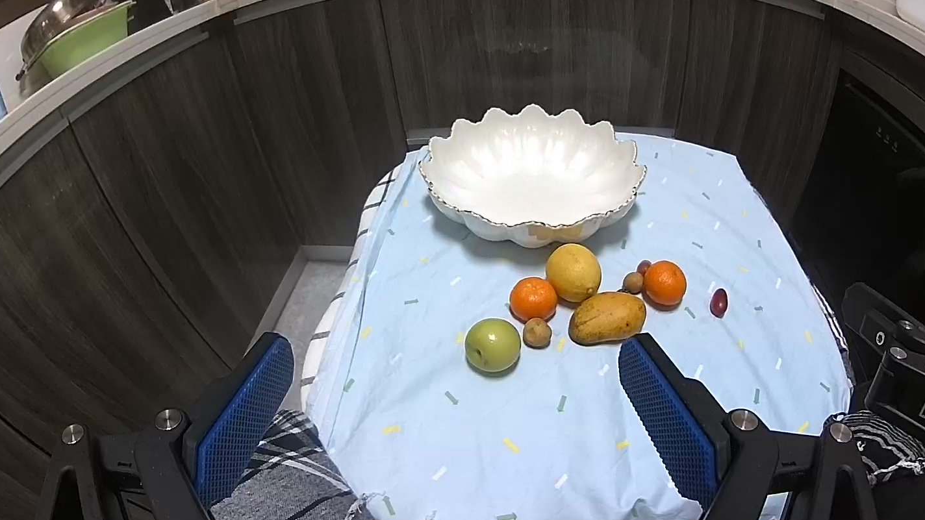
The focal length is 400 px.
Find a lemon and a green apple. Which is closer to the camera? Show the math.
Lemon: pixel (574, 272), depth ≈ 36.7 cm
Green apple: pixel (491, 345), depth ≈ 32.2 cm
Compare the depths: 32.2 < 36.7
Closer to the camera: green apple
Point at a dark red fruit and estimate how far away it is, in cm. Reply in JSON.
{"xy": [718, 304], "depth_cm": 34.3}
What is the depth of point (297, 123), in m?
0.852
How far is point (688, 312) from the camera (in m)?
0.356
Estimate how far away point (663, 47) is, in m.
0.635
